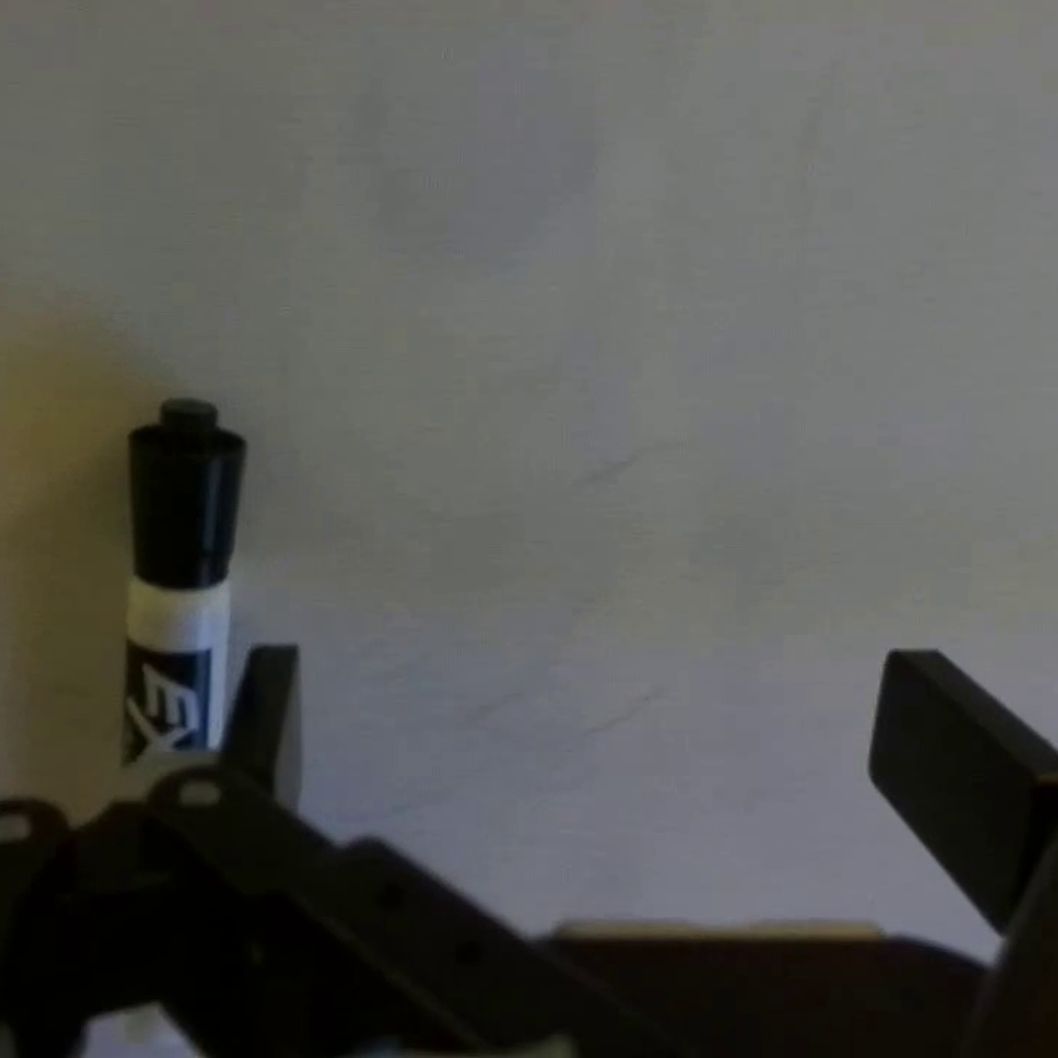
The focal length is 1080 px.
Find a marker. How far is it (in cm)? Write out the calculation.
Pixel: (184, 453)
Edges: (131, 581), (227, 584)
Size in pixels = sqrt((227 - 131)^2 + (584 - 581)^2) = 96 px
Real size ≈ 1.6 cm
Depth = focal length * real size / size in pixels = 1080 * 1.6 / 96 = 18.0 cm
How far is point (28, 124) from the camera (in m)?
0.16
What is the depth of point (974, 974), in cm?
9.0
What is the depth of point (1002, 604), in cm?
20.6
